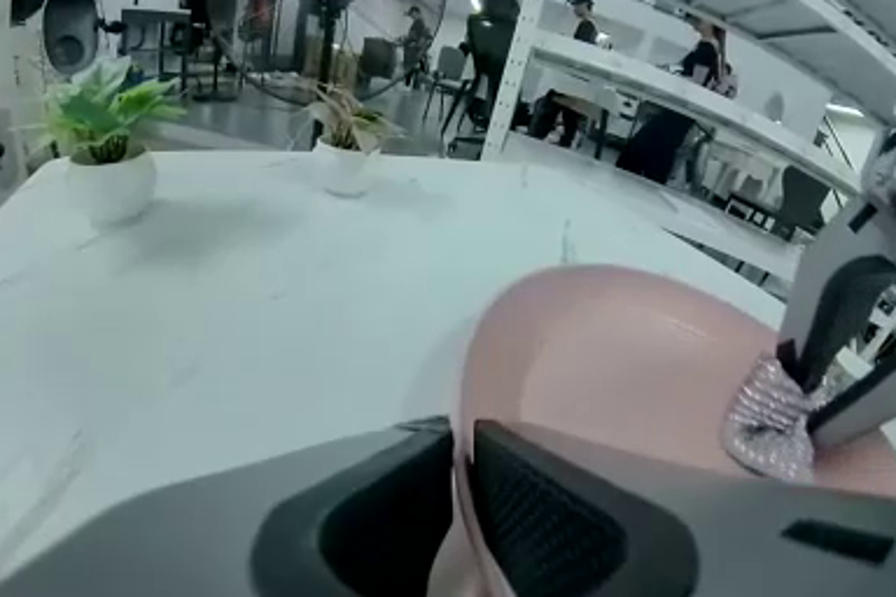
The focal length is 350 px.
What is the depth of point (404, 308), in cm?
18.9
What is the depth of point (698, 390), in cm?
16.5
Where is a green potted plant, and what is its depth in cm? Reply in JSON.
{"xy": [353, 134], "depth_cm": 24.8}
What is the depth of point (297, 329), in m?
0.154
